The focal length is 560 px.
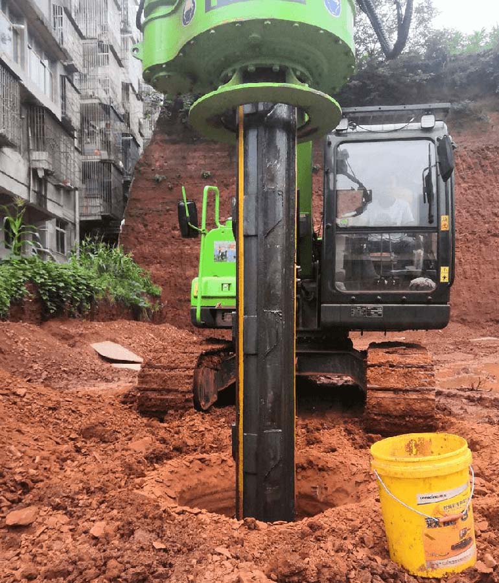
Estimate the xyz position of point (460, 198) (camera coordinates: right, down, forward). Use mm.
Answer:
(6792, -3005, 17953)

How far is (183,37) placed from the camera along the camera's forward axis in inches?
109

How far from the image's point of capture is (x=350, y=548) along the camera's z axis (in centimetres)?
239

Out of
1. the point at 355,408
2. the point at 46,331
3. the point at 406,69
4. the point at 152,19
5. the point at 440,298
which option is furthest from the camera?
the point at 406,69

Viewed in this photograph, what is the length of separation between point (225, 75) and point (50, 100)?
16.9 m

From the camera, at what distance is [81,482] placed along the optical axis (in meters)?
3.27

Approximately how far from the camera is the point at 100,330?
36.6 ft

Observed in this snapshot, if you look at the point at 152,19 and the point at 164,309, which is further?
the point at 164,309

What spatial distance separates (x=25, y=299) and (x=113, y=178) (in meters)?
14.0

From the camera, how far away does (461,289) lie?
55.8ft

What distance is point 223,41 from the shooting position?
2.64m

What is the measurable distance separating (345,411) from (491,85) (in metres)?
16.8

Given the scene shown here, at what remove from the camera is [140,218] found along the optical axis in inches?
759

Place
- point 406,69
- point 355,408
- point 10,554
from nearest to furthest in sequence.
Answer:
point 10,554 → point 355,408 → point 406,69

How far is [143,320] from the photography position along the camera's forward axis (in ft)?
51.4

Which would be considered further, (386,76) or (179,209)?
(386,76)

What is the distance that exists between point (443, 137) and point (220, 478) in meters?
3.30

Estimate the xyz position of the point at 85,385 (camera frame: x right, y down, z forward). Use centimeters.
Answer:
(-213, 123, 727)

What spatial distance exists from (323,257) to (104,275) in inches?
405

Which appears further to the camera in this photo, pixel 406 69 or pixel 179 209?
pixel 406 69

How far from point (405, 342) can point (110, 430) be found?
274 centimetres

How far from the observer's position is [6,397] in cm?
517

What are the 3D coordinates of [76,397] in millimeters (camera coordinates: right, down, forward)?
(-1760, 1077, 5684)
